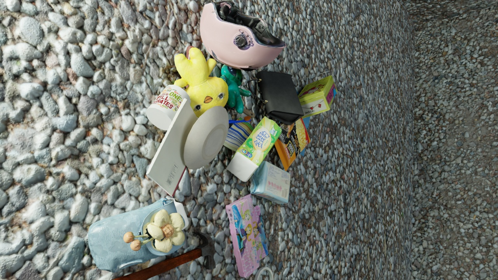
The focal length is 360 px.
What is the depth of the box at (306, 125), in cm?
139.4
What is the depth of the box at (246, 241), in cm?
112.8
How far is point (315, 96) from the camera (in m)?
1.35
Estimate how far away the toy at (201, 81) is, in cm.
95.5
